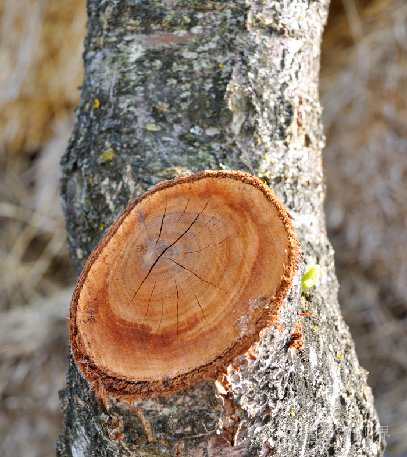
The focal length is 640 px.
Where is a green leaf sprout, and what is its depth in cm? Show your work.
Pixel: (311, 277)
Opposite edges: (302, 289), (319, 265)
Size in the image = √((319 - 302)² + (289 - 265)²) = 29 px
Actual size ≈ 1.3 cm
Distance = focal length × actual size / size in the image = 640 × 1.3 / 29 = 28.7 cm
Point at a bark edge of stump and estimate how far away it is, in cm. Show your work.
Pixel: (154, 252)
Opposite edges: (88, 381), (273, 193)
Size in the image = √((273 - 88)² + (381 - 193)²) = 264 px
Actual size ≈ 10.1 cm
Distance = focal length × actual size / size in the image = 640 × 10.1 / 264 = 24.5 cm
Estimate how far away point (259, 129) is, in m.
0.321
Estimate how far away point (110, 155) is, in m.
0.327
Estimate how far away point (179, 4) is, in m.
0.333
